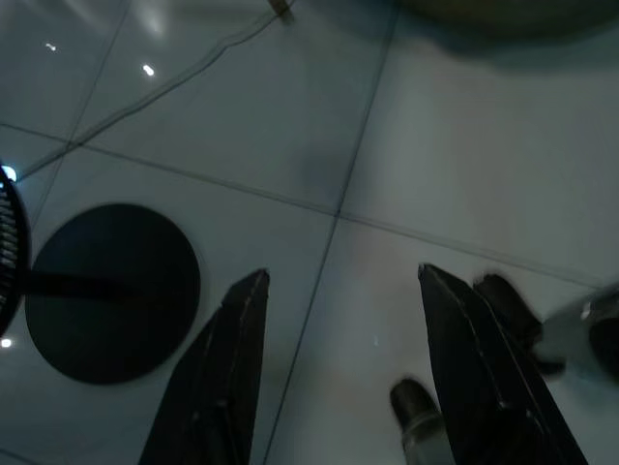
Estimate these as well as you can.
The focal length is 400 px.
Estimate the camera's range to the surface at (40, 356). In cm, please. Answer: 78.1 cm.
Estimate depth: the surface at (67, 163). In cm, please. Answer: 85.4 cm.
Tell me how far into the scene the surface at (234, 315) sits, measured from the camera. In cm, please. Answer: 8.7 cm.
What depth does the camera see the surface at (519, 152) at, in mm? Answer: 824 mm.
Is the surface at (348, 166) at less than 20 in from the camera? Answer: No.
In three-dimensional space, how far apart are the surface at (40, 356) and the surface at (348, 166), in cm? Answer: 70.9 cm.
